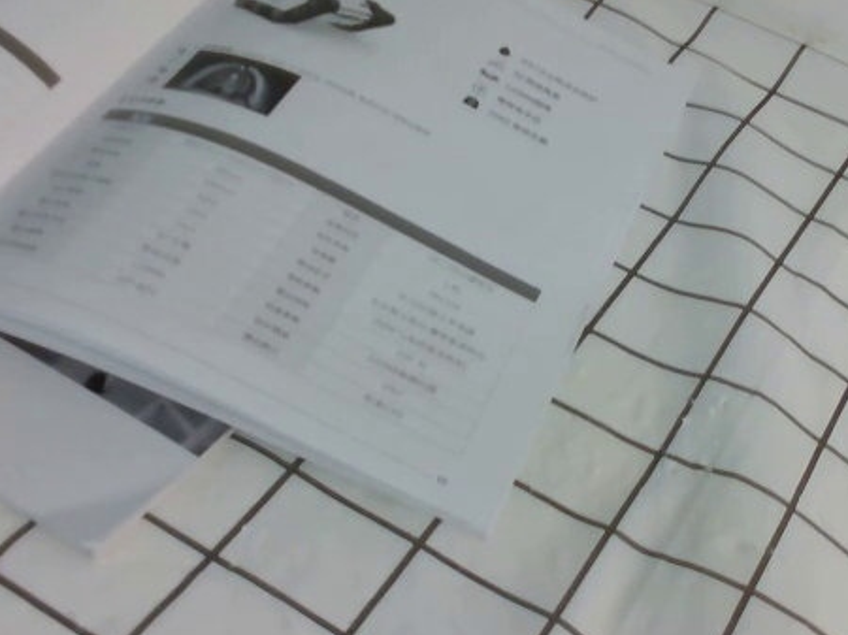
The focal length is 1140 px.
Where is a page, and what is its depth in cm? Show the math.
Pixel: (343, 217)
Endpoints: (115, 100), (591, 295)
Size in the image = √((591 − 115)² + (295 − 100)²) = 514 px
True size ≈ 19.9 cm
Depth = focal length × true size / size in the image = 1140 × 19.9 / 514 = 44.1 cm
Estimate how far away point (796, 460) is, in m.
0.403
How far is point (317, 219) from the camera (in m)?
0.418
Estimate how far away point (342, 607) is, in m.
0.340
